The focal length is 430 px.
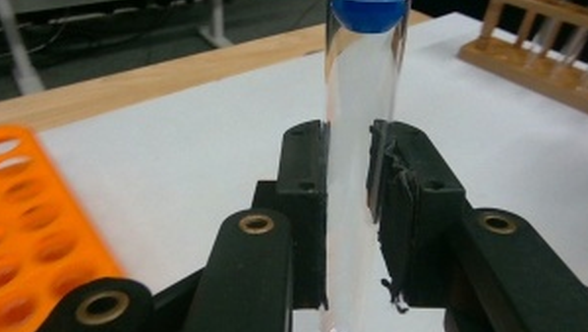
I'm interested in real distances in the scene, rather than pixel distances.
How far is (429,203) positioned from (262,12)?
234.6cm

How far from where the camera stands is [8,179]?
223mm

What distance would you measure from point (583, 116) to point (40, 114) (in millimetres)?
508

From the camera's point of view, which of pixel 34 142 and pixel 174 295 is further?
pixel 34 142

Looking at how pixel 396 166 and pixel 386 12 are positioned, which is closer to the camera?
pixel 386 12

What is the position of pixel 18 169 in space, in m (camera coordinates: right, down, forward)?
(-0.144, 0.002, 0.229)

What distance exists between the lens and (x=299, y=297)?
8.5 centimetres

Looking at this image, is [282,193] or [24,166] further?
[24,166]

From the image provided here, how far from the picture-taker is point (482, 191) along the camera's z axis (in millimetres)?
311

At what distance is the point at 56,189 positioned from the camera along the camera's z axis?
0.22 metres

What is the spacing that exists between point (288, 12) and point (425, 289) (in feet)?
7.77

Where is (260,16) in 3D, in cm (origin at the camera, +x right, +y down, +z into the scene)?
(-17.5, -78.4, 221.0)

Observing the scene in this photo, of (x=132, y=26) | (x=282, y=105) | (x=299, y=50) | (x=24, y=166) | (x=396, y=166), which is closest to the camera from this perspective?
(x=396, y=166)

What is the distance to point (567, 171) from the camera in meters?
0.34

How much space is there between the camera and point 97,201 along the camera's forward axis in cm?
27.9

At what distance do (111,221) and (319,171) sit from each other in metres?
0.22

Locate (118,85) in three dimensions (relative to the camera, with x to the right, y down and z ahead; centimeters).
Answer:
(-17.4, -8.1, 42.8)

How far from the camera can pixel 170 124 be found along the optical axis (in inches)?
13.74

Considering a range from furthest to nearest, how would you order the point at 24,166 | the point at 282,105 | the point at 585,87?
the point at 585,87, the point at 282,105, the point at 24,166

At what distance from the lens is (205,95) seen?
1.266ft

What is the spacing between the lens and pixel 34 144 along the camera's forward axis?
24.5 centimetres

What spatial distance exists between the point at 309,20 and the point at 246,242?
7.516 ft

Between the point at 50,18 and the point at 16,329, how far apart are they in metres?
2.07
